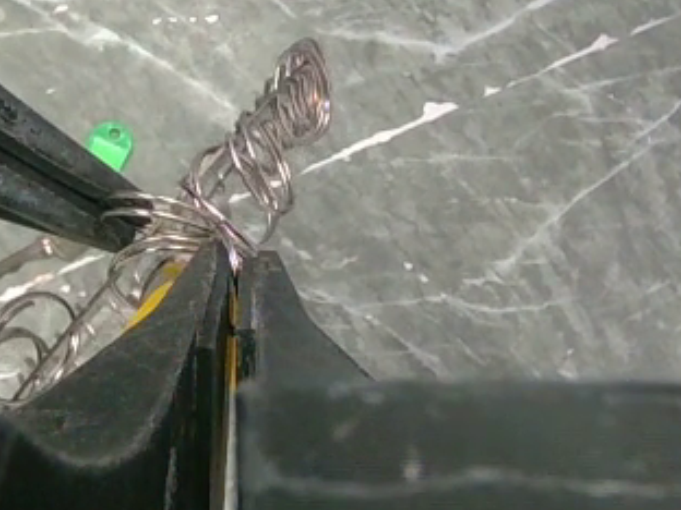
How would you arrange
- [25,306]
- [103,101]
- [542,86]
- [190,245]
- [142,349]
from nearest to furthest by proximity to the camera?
[142,349] → [190,245] → [25,306] → [103,101] → [542,86]

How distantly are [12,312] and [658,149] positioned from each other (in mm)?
372

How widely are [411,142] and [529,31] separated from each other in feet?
0.35

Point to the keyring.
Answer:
(269, 136)

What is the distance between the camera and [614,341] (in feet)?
1.58

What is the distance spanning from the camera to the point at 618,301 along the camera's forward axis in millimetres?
487

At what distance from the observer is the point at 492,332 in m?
0.47

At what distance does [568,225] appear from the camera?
490 millimetres

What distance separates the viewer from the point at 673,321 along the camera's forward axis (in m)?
0.49

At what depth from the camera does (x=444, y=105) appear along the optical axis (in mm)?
488

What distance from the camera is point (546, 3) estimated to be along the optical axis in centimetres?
51.8

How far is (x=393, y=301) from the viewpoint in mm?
457

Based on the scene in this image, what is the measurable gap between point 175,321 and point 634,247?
43.3 centimetres

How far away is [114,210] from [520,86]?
0.39 m

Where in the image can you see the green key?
(108,144)

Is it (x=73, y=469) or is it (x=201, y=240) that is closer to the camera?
(x=73, y=469)

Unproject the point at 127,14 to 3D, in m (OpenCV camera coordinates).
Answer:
(-0.117, -0.133, 0.455)

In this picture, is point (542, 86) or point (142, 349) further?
point (542, 86)

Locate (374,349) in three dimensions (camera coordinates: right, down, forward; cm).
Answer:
(1.6, 4.7, 45.0)
